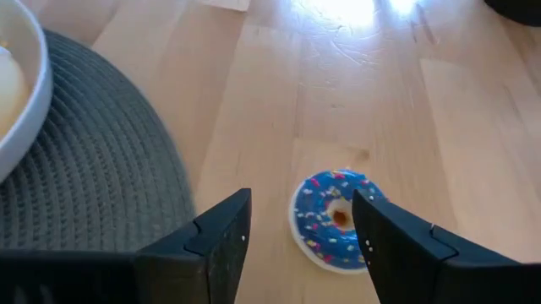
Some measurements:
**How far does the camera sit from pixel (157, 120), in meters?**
0.152 m.

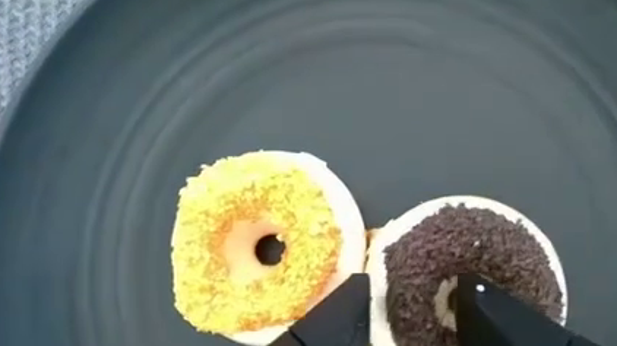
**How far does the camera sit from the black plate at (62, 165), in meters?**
0.124 m.

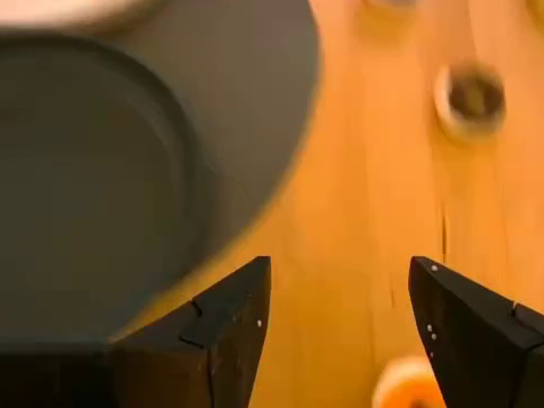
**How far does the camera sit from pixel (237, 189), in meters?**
0.225 m.

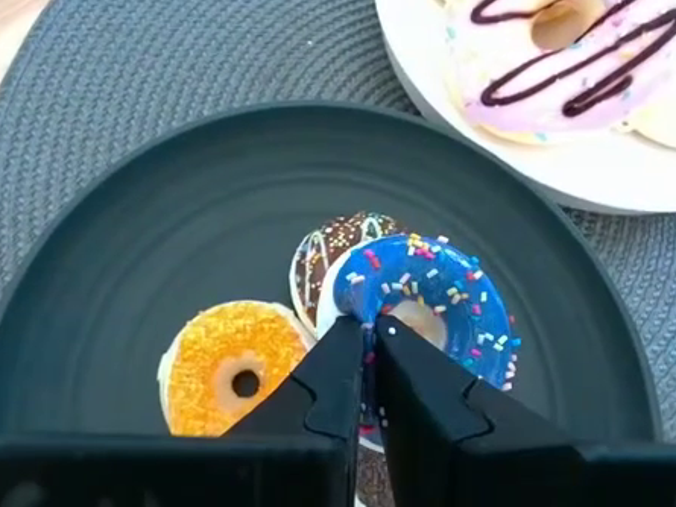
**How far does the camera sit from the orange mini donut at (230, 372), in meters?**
0.132 m.

